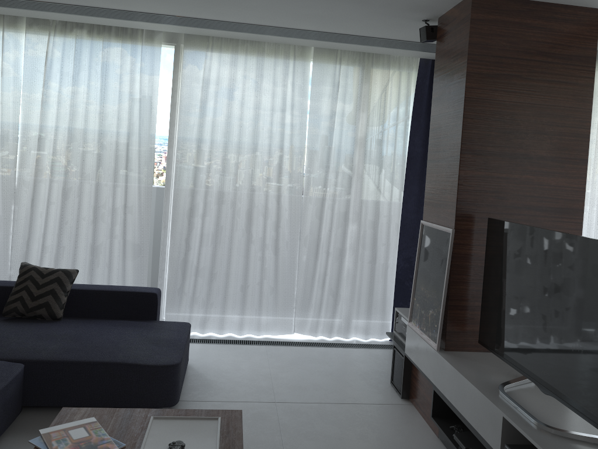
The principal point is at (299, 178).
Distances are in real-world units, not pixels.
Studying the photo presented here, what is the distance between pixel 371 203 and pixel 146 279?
2077mm

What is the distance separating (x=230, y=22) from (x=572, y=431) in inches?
128

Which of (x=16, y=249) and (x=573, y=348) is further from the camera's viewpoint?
(x=16, y=249)

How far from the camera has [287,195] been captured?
4.52 meters

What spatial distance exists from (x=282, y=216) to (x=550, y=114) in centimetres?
233

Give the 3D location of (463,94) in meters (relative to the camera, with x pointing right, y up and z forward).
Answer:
(0.94, 0.48, 2.96)

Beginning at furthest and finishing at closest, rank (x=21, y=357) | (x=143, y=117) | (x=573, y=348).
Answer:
(x=143, y=117) → (x=21, y=357) → (x=573, y=348)

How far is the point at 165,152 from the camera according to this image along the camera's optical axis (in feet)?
14.9

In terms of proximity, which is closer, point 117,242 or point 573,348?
point 573,348

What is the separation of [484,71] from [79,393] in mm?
2955

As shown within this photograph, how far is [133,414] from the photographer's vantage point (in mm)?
2294

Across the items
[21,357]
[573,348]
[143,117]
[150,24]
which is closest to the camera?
[573,348]

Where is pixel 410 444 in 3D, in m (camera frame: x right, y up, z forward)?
(0.62, -1.48, 2.88)

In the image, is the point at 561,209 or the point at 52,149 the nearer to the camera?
the point at 561,209

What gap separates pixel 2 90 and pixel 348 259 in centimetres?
324

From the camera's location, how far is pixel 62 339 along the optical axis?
3.19 m

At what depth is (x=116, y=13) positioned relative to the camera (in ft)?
12.6

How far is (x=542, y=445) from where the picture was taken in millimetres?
1951

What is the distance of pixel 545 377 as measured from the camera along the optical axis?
2271 millimetres

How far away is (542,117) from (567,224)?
651 millimetres

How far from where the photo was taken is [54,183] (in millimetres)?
4338

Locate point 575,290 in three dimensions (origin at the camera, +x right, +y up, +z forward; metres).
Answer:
(1.13, -0.46, 2.11)

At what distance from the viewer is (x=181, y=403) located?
10.4ft
